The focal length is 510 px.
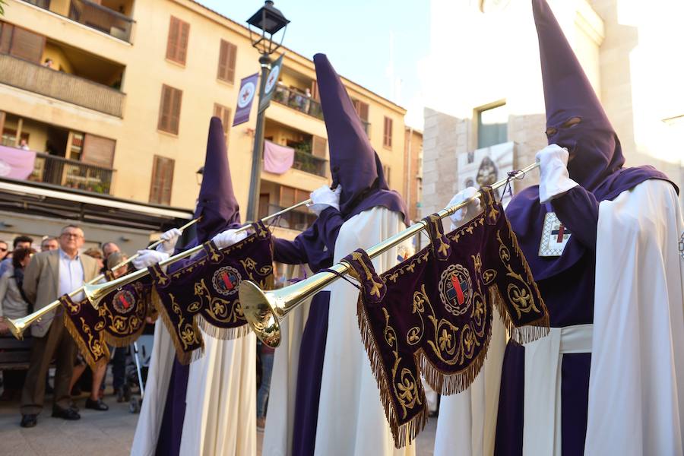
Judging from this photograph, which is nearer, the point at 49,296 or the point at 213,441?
the point at 213,441

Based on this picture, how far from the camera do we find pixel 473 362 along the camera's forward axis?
79.6 inches

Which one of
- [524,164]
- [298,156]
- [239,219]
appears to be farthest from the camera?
[298,156]

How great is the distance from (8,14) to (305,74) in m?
11.1

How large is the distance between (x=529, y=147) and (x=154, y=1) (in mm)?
14294

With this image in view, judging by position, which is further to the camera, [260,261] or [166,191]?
[166,191]

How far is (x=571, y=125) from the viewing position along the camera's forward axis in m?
2.46

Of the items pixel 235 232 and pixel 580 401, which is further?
pixel 235 232

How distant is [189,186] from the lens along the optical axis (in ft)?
60.1

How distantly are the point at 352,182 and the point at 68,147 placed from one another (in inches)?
624

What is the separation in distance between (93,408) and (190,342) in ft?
12.9

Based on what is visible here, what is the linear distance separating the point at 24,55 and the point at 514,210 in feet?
56.5

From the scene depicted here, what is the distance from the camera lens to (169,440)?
3.89 meters

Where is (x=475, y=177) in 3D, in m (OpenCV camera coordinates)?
(3.03, -1.15, 11.56)

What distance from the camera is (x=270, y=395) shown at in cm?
334

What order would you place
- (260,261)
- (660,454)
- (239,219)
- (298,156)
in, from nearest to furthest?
(660,454) < (260,261) < (239,219) < (298,156)

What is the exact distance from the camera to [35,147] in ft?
53.7

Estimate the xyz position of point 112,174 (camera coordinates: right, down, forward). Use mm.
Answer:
(-7515, -1752, 16641)

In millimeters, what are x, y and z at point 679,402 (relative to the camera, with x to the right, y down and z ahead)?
(1385, 717, 2092)

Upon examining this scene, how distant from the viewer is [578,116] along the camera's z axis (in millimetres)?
2457

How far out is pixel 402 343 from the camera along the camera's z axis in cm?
187

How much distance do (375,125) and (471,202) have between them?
22.6 meters

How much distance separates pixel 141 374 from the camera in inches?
252
